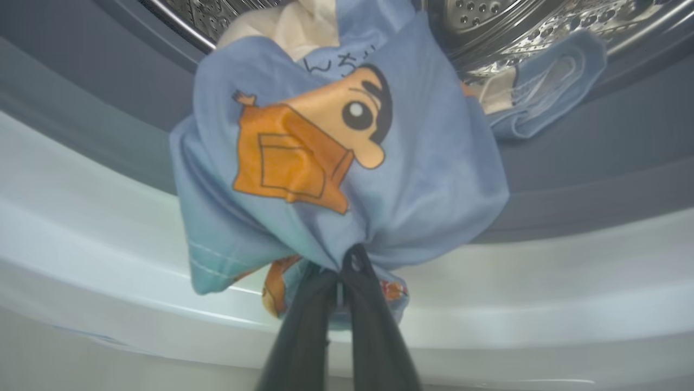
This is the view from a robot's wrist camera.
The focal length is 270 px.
- How far does the surface at 71,356 lie from the point of view of this shot? Report lengths in m. Digits only.
= 0.297
